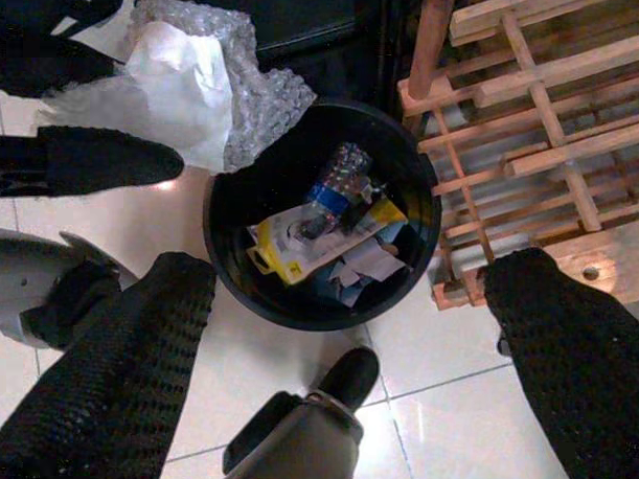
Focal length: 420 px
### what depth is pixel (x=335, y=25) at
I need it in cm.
48.6 cm

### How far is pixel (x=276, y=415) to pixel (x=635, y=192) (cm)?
54.1 cm

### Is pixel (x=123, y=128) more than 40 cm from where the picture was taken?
no

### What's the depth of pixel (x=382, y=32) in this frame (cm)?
40.4 cm

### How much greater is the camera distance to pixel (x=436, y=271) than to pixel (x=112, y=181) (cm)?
46.7 cm

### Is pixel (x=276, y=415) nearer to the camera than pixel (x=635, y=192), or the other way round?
pixel (x=276, y=415)

